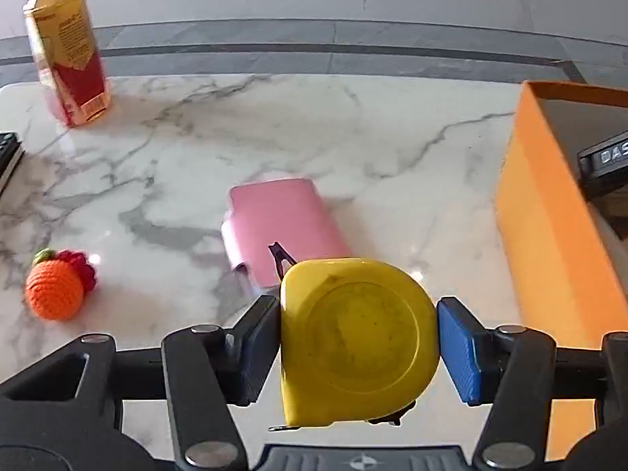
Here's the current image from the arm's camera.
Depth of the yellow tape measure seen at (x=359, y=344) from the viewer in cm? 12.6 centimetres
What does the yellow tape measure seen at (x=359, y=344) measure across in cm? 4.0 centimetres
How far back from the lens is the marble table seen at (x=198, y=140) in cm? 45.5 centimetres
